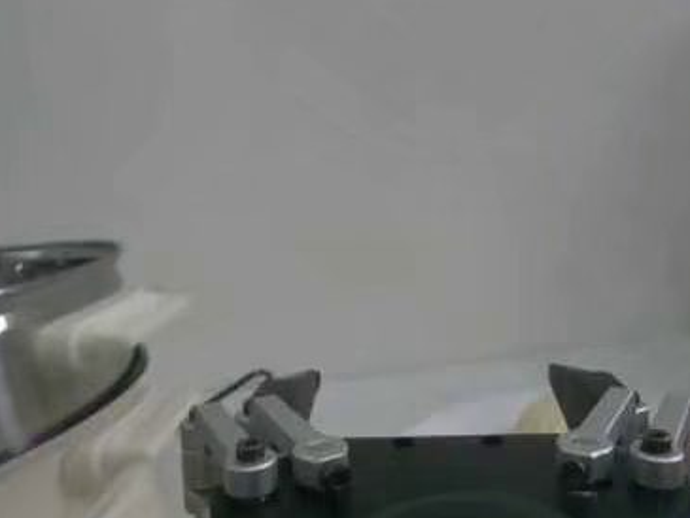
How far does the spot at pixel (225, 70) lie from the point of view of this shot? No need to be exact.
0.64 meters

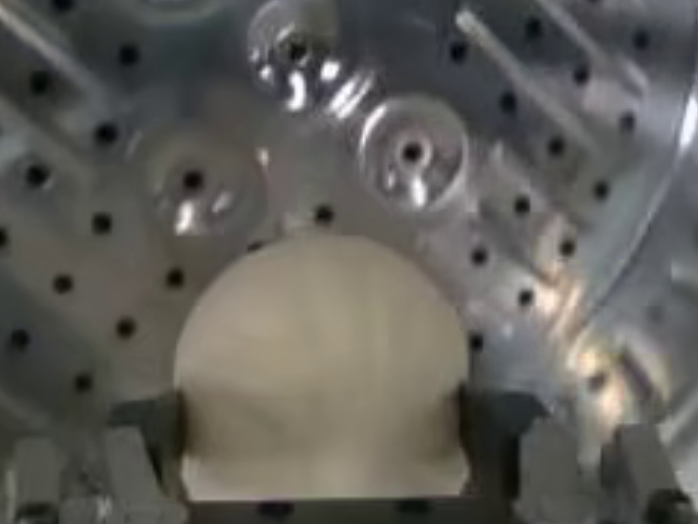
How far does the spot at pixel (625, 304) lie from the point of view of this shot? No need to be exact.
0.35 meters

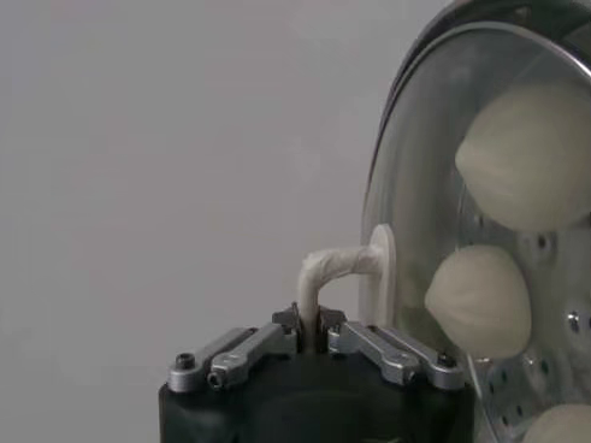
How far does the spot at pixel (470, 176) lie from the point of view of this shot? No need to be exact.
0.24 meters

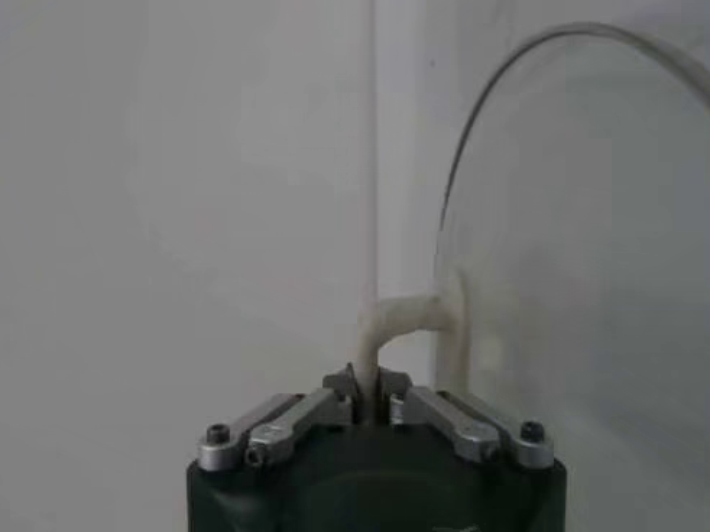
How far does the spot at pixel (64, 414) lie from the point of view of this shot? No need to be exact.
0.44 meters

